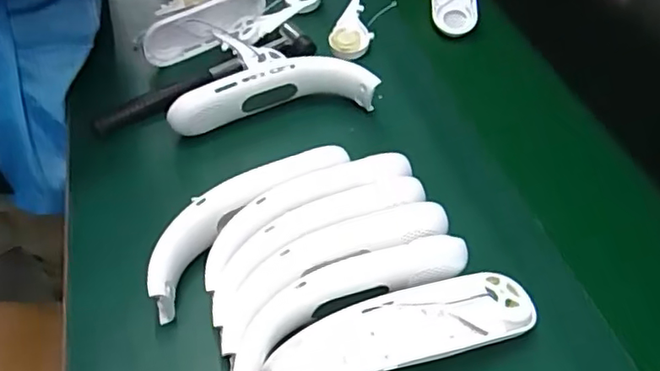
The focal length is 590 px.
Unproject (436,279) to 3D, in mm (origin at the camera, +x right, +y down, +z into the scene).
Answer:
(76, 68, 425)

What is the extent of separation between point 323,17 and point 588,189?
356 millimetres

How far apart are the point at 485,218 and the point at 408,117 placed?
139 mm

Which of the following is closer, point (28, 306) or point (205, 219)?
point (205, 219)

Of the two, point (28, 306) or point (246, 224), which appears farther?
point (28, 306)

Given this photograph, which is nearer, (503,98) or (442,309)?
(442,309)

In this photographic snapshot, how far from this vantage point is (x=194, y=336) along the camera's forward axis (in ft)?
1.401

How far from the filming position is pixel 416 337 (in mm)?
403

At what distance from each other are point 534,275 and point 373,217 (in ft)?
0.499

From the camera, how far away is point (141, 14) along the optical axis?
70.8 centimetres

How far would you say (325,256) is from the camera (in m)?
0.417

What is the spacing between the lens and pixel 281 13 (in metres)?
0.669

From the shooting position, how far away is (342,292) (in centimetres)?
40.5

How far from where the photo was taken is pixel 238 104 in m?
0.561

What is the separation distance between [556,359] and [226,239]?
25.9cm

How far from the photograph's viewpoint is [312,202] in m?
0.446

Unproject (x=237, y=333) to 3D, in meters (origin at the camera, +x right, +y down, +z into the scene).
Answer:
(-0.060, 0.097, 0.380)

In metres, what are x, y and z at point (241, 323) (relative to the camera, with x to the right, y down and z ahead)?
(-0.058, 0.091, 0.385)

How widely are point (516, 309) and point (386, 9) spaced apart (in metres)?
0.427

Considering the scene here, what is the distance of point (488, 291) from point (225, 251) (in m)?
0.190

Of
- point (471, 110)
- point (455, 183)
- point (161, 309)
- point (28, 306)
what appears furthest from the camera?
point (28, 306)

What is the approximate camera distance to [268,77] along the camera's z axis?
55.9cm

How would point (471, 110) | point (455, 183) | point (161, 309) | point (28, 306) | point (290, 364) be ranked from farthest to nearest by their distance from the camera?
point (28, 306), point (471, 110), point (455, 183), point (161, 309), point (290, 364)
